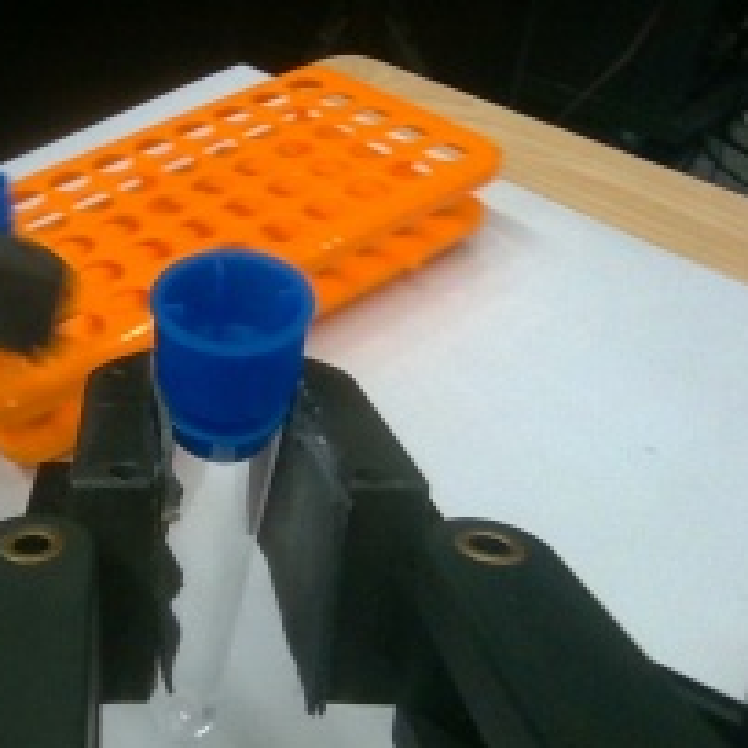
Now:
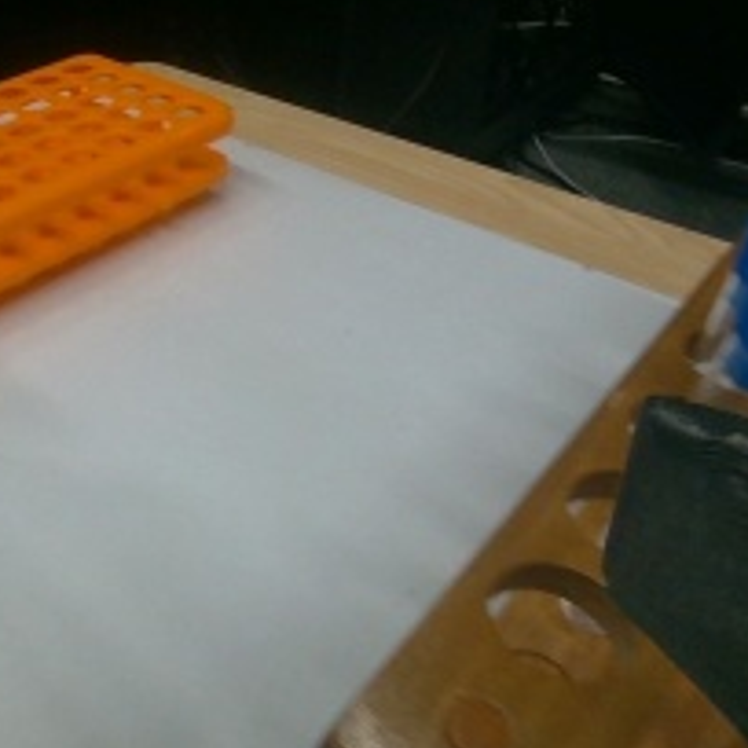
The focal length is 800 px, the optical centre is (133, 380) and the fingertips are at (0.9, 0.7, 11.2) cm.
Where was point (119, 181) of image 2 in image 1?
[371, 237]
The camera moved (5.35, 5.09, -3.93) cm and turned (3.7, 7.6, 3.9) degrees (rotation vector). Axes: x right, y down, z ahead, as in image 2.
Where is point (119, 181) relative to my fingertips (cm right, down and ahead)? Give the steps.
Same point in image 1: (371, 237)
Lens distortion: small
With the camera's turn undone = (371, 237) rotated by (-3.7, -7.6, -3.9) degrees = (250, 281)
Shift in x = 250 - 119 = 131 px
Pixels from centre = 250 - 133 = 117 px
Depth = (focal length · move right - pixels from centre · move ahead) / shift = (800 · 5.35 - 117 · (-3.93)) / 131 = (4280 - (-459.81)) / 131 = 4739.81 / 131 = 36.2 cm
Right of the camera = (x - centre x) · depth / focal length = (119 - 133) · 36.2 / 800 = -0.6 cm
Down from the camera = (y - centre y) · depth / focal length = (181 - 380) · 36.2 / 800 = -9.0 cm
Offset = (right, down, depth) - fingertips = (-0.6, -9.0, 36.2) - (0.9, 0.7, 11.2) = (-1.5, -9.7, 25.0) cm
Would the fingertips close on that exact spot? no
